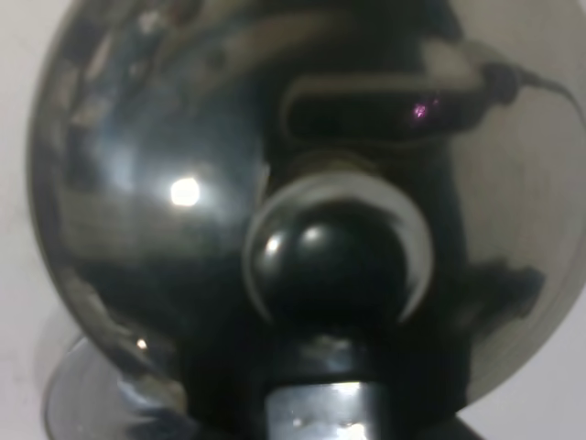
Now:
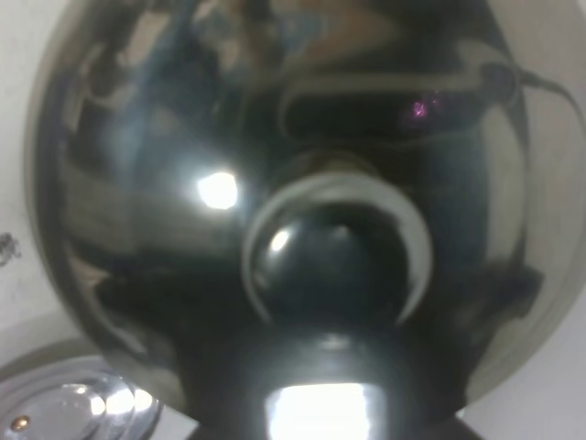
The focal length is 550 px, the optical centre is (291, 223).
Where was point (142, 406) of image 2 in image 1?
hidden
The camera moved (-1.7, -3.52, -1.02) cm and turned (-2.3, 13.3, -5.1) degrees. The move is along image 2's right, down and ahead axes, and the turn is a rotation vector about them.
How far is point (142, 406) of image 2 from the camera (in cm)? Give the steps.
Match in image 1: hidden, so can't triangulate
Depth ≈ 25.5 cm
